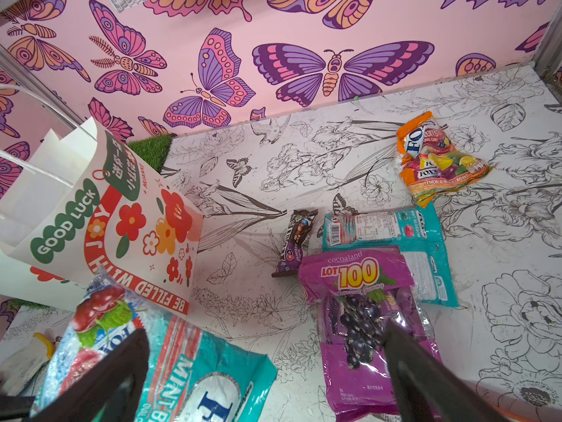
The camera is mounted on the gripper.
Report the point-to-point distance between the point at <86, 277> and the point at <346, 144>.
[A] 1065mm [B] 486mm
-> [B] 486mm
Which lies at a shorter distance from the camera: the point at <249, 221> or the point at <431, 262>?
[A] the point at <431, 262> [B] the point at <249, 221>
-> [A] the point at <431, 262>
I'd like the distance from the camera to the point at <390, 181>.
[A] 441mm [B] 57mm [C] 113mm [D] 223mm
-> [A] 441mm
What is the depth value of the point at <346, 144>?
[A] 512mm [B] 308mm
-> [A] 512mm
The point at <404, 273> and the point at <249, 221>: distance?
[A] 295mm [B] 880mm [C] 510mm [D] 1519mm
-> [A] 295mm
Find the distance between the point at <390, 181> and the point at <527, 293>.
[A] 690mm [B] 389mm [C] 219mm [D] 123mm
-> [C] 219mm
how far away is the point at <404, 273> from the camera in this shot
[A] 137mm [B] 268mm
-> [B] 268mm
